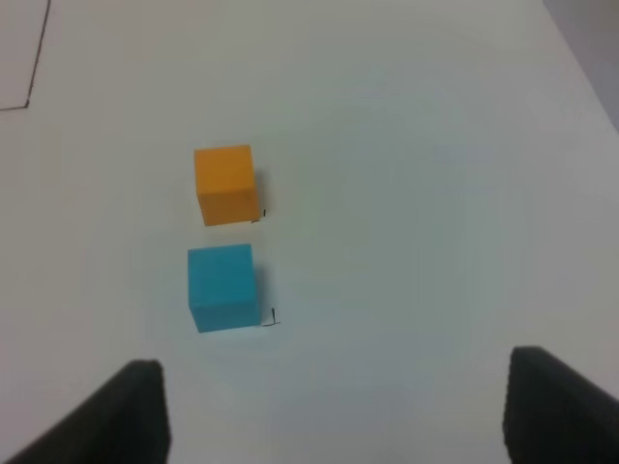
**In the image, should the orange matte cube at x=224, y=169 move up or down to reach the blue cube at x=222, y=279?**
down

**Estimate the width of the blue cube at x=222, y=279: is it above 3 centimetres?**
yes

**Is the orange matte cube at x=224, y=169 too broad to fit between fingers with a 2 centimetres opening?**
yes

